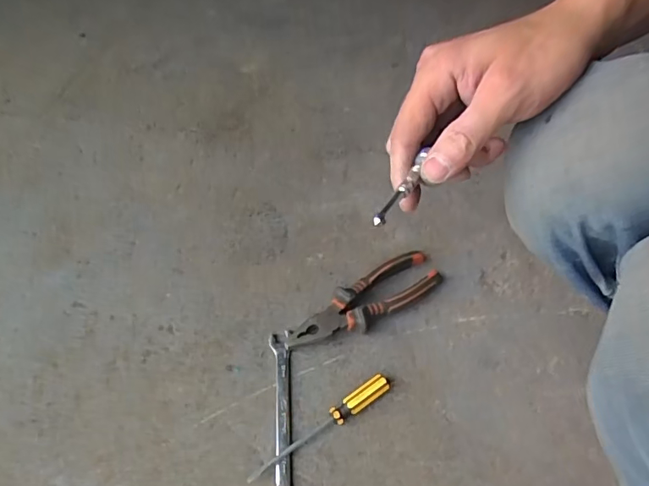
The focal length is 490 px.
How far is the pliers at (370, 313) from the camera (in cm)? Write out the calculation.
Opposite edges: (284, 345), (427, 257)
True size across the view ≈ 18.9 cm
Size in the image = √((427 - 284)² + (345 - 257)²) = 168 px
Distance = focal length · true size / size in the image = 490 · 18.9 / 168 = 55.1 cm
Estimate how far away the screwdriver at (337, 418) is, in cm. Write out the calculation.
Opposite edges: (246, 482), (389, 377)
True size across the view ≈ 17.8 cm
Size in the image = √((389 - 246)² + (482 - 377)²) = 177 px
Distance = focal length · true size / size in the image = 490 · 17.8 / 177 = 49.3 cm
